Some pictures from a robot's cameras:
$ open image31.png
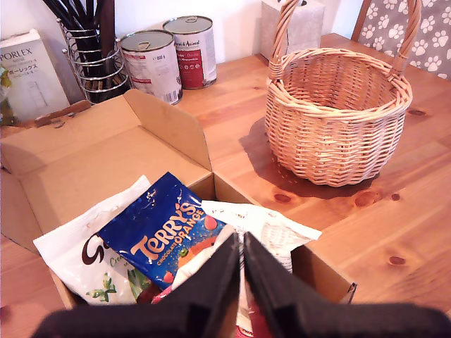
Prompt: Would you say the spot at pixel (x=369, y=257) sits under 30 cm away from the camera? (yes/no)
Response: No

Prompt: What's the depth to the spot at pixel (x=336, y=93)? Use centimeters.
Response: Around 53.7 cm

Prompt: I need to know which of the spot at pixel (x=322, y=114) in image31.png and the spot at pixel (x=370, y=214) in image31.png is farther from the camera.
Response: The spot at pixel (x=370, y=214) in image31.png

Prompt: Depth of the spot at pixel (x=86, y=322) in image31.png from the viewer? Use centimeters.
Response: Around 5.5 cm

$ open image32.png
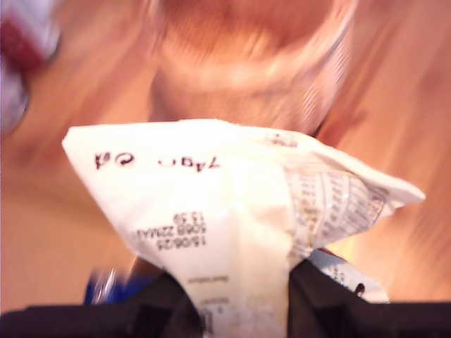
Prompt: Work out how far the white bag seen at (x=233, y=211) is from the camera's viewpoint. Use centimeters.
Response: Around 7.7 cm

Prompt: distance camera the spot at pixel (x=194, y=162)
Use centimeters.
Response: Around 8.3 cm

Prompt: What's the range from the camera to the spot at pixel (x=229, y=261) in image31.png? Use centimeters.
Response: Around 10.4 cm

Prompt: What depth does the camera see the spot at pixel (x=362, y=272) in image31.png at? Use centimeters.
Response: Around 38.2 cm

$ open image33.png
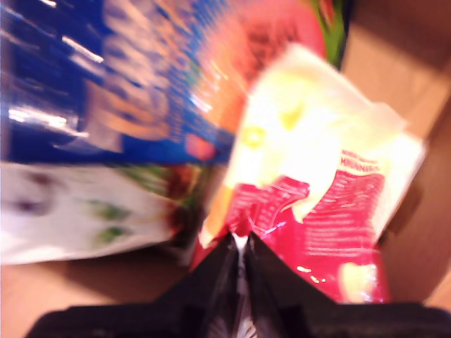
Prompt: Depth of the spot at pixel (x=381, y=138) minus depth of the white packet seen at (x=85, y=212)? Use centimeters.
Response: Around 3.2 cm

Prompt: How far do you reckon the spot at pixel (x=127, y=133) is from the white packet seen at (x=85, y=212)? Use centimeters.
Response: Around 4.0 cm

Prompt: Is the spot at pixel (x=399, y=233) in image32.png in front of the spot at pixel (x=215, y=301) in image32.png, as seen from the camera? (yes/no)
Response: No

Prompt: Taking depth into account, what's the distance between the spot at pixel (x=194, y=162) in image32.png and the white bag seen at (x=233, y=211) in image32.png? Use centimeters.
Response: Around 1.7 cm

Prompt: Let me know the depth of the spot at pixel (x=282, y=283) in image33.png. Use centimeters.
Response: Around 8.8 cm

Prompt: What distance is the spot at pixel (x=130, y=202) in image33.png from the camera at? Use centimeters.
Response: Around 15.1 cm

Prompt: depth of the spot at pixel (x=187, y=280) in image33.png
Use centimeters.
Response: Around 9.1 cm

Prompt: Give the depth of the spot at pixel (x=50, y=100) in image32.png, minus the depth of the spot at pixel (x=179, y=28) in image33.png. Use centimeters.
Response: 29.4 cm

